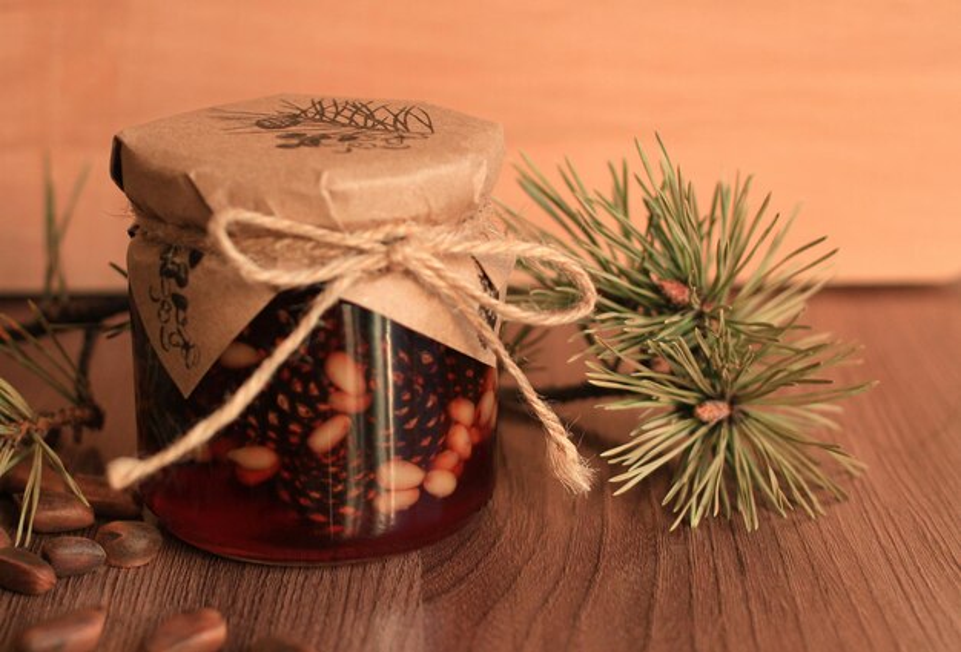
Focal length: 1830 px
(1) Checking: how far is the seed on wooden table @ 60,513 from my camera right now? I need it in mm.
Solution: roughly 346 mm
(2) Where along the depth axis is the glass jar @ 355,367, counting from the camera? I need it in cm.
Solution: roughly 31.7 cm
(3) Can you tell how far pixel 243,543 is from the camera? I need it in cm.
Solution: roughly 33.0 cm
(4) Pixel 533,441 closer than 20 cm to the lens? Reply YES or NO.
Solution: NO
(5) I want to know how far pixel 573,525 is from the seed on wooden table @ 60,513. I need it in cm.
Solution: roughly 9.8 cm
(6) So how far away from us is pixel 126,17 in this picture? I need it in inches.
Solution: roughly 19.1 in
